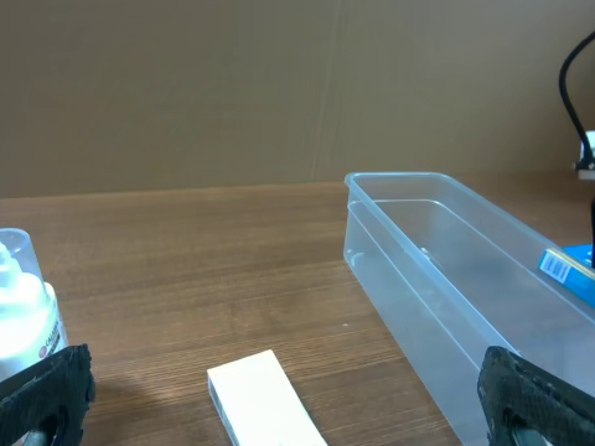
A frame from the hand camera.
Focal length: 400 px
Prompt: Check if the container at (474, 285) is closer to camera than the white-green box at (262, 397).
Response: No

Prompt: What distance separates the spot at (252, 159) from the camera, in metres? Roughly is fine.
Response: Its depth is about 0.61 m.

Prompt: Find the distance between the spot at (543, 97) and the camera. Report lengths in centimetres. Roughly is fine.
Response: I'd estimate 73 cm.

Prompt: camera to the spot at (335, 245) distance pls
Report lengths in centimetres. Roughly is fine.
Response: It's about 50 cm away.

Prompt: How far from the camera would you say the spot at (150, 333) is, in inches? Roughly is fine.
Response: 13 in from the camera.

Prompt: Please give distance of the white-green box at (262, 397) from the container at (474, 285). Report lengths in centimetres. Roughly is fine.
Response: It comes to 27 cm.

